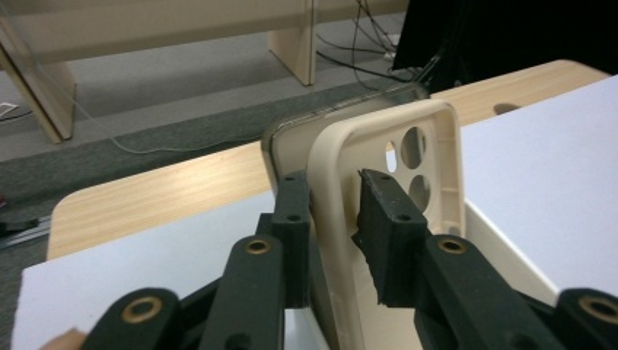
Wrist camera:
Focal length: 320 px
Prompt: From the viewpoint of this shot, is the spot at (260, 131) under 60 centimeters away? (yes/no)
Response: No.

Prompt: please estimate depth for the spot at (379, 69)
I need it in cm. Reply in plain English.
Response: The camera sees the spot at (379, 69) at a depth of 191.4 centimeters.

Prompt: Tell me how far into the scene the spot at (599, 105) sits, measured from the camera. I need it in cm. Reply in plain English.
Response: The camera is separated from the spot at (599, 105) by 41.2 centimeters.

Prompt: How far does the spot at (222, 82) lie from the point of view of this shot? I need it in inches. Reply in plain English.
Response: In this image, the depth of the spot at (222, 82) is roughly 70.5 inches.

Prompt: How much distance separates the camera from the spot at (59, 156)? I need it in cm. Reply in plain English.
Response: The camera sees the spot at (59, 156) at a depth of 132.5 centimeters.

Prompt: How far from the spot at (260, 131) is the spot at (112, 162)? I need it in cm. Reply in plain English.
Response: Straight-line distance, the spot at (112, 162) to the spot at (260, 131): 62.6 centimeters.

